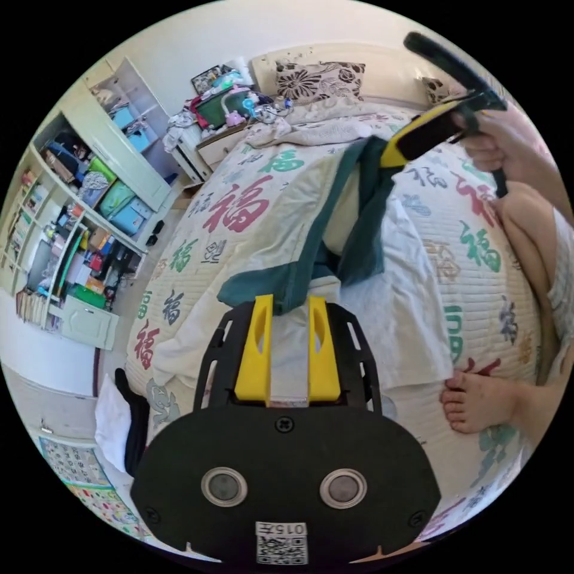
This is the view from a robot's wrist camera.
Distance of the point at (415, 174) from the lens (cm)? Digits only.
28.7
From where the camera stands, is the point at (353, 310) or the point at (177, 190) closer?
point at (353, 310)
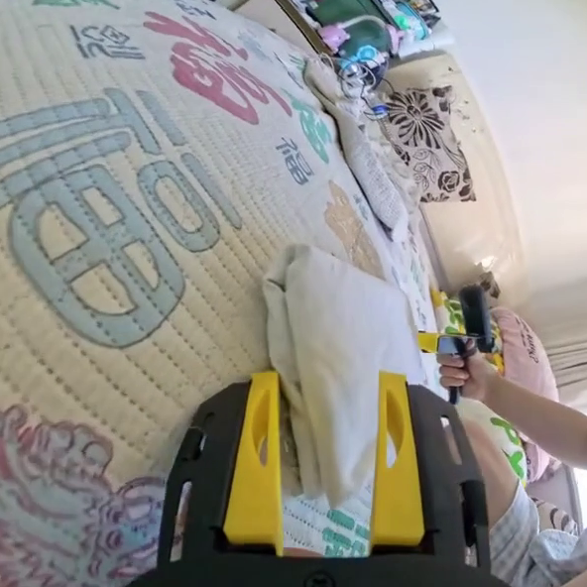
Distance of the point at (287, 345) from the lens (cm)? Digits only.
16.9
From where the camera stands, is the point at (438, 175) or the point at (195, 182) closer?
point at (195, 182)
